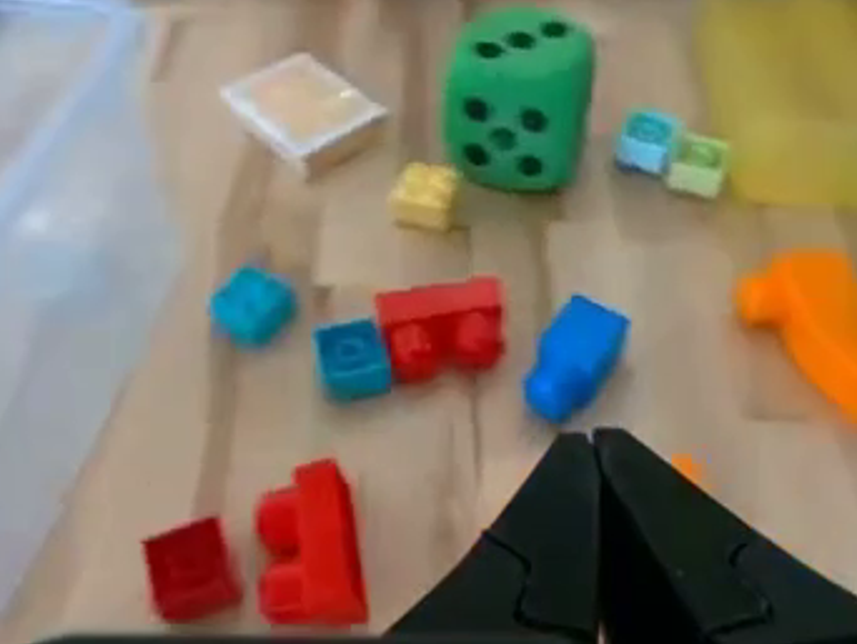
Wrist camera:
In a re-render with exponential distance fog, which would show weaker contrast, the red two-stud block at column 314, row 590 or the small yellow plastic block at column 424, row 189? The small yellow plastic block.
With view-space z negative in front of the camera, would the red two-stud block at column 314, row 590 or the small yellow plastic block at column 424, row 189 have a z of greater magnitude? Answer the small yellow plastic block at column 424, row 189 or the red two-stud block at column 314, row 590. The small yellow plastic block.
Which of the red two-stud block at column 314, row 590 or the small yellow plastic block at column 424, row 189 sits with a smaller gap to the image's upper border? The small yellow plastic block.
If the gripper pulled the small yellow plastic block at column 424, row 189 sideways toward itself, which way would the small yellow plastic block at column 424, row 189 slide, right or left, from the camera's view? Right.
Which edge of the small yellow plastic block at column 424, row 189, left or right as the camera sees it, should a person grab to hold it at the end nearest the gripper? Right.
